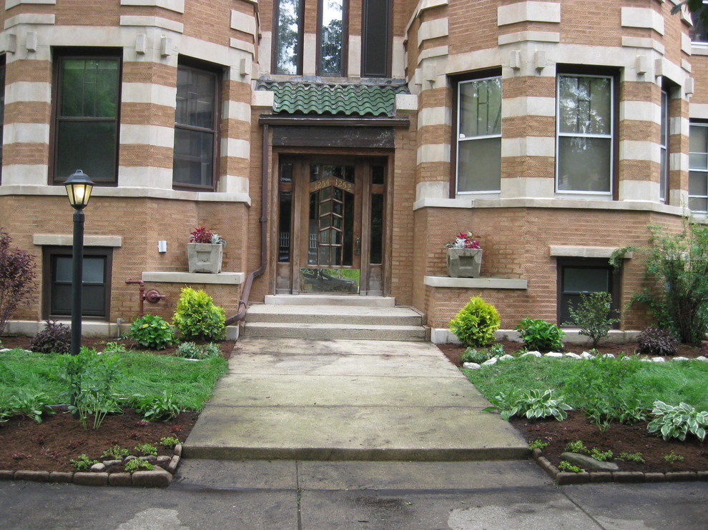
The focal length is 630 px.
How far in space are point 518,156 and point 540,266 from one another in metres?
1.78

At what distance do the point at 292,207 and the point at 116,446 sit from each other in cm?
712

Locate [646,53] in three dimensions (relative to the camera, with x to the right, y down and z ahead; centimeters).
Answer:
(466, -338, 1000)

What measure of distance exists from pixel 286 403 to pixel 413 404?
1314mm

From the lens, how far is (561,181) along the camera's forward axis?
10148 mm

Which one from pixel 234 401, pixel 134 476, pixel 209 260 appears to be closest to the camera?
pixel 134 476

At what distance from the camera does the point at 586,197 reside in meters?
10.1

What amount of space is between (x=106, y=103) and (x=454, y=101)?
5.69 metres

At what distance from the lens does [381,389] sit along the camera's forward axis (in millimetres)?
7055

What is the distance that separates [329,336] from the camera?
9.73 meters

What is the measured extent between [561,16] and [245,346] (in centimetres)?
709

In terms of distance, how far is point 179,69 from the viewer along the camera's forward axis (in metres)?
10.1

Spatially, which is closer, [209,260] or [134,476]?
[134,476]

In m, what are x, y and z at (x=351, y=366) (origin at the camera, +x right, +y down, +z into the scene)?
(-0.03, 1.31, 8.13)

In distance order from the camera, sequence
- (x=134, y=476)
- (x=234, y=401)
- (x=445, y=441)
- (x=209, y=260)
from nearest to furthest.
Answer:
(x=134, y=476), (x=445, y=441), (x=234, y=401), (x=209, y=260)

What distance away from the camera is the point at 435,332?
959 cm

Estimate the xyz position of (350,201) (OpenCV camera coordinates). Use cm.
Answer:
(-6, -120, 1176)

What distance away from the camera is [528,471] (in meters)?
5.05

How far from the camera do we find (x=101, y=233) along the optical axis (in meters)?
9.52

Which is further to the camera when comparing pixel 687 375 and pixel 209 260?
pixel 209 260

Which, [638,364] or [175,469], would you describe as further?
[638,364]

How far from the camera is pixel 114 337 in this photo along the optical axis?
9398 millimetres

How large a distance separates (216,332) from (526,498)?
560cm
